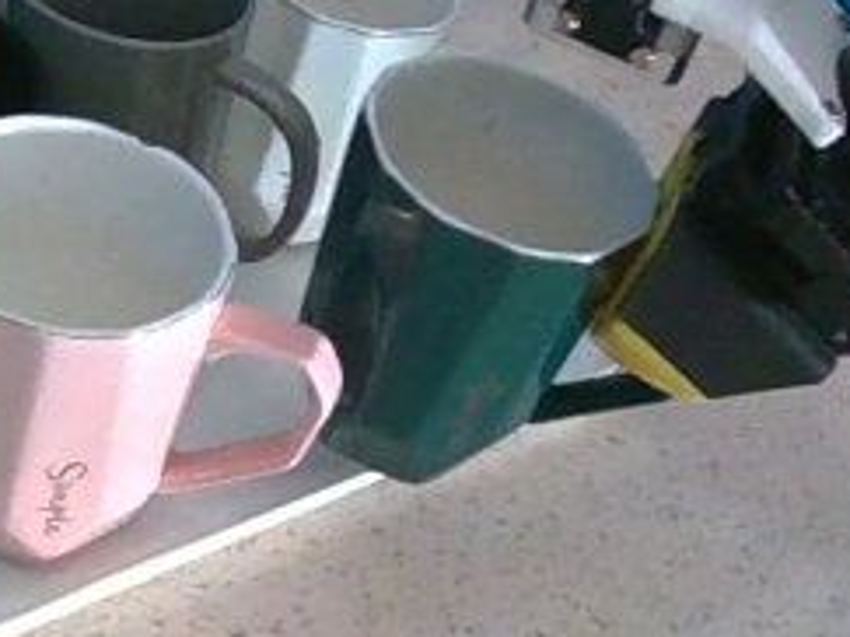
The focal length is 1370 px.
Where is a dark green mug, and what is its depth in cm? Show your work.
Location: (491, 201)
Edge pixels: (450, 466), (506, 64)
Size in pixels = √((506 − 450)² + (466 − 64)²) = 406 px
Actual size ≈ 11.2 cm
Depth = focal length × actual size ÷ size in pixels = 1370 × 11.2 ÷ 406 = 37.8 cm
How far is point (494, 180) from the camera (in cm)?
35.4
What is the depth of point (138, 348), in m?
0.33
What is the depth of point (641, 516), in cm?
49.8
